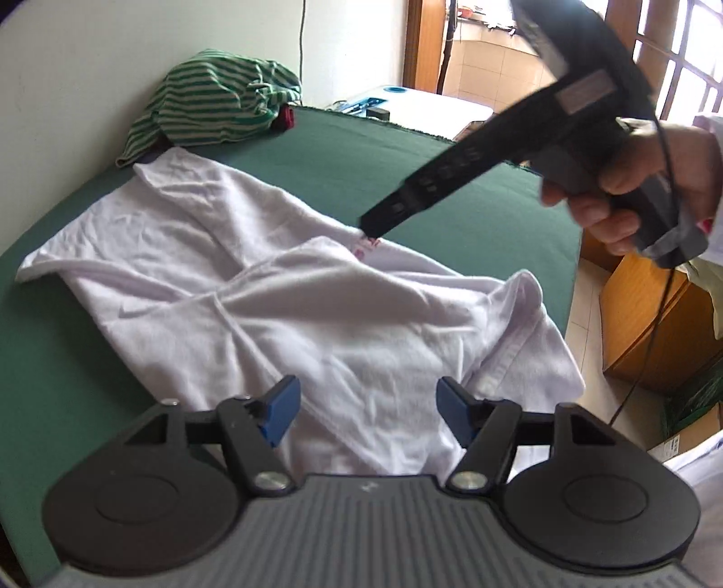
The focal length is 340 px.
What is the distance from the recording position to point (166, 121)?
466 millimetres

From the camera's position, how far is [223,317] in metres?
0.247

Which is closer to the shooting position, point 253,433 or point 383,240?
point 253,433

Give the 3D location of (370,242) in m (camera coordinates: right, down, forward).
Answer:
(-0.002, -0.052, 0.304)

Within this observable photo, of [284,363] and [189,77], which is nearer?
[284,363]

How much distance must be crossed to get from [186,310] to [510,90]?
2.702 meters

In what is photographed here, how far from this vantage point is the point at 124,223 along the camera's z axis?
34.2cm

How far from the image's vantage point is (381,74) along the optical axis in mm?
1141

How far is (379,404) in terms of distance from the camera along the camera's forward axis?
19.3 cm

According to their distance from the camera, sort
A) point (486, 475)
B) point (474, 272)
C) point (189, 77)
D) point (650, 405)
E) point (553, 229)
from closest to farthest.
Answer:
point (486, 475) → point (474, 272) → point (553, 229) → point (189, 77) → point (650, 405)

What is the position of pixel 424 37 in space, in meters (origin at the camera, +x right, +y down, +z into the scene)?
(0.231, -1.162, 1.150)

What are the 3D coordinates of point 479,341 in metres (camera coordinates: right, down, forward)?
(0.074, 0.029, 0.225)

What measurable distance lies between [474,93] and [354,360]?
2714 mm

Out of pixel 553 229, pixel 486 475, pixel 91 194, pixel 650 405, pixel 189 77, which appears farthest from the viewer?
pixel 650 405

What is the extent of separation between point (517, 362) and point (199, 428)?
0.212 m

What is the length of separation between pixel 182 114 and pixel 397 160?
1.356ft

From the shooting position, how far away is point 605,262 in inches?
56.74

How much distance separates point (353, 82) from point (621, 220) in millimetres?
1172

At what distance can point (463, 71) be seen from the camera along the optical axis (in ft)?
6.949

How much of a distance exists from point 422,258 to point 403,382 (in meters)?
0.130

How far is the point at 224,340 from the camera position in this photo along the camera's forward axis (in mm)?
234

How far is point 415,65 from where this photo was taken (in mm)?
1224
